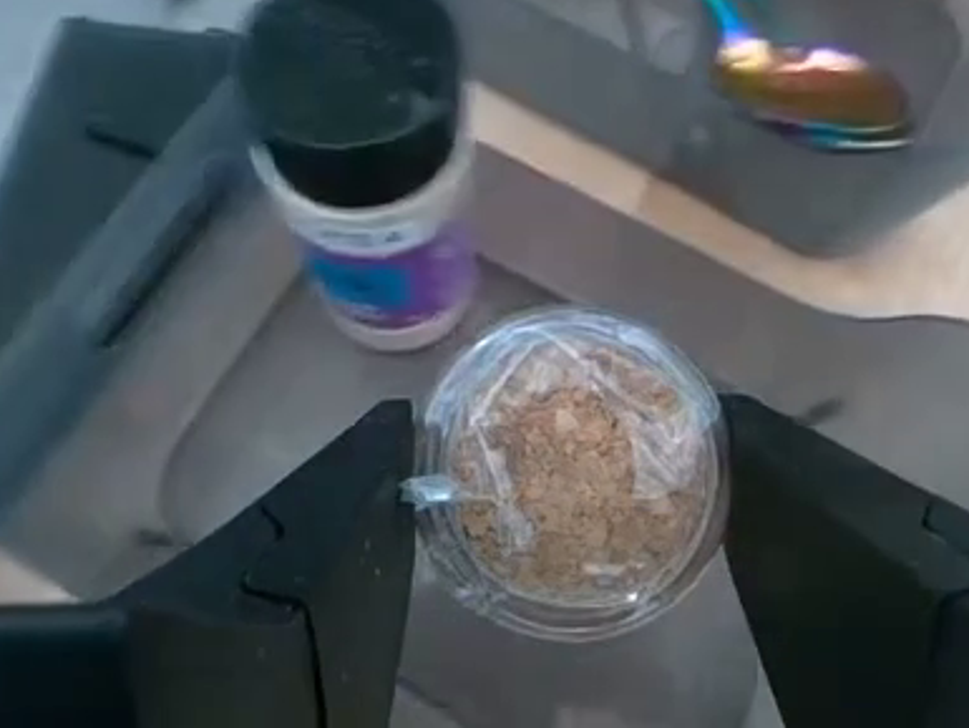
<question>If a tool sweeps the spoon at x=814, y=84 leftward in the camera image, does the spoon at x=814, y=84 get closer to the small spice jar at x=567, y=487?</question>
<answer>Yes.</answer>
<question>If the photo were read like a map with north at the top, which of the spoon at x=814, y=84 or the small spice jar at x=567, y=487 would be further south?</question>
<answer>The small spice jar.</answer>
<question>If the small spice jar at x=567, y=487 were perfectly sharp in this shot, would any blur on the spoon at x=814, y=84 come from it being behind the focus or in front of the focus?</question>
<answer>Behind the focus.</answer>
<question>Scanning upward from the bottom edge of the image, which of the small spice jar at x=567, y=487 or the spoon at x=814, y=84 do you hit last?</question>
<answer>The spoon.</answer>
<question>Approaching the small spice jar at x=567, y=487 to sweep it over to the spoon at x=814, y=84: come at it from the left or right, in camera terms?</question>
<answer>Left.</answer>
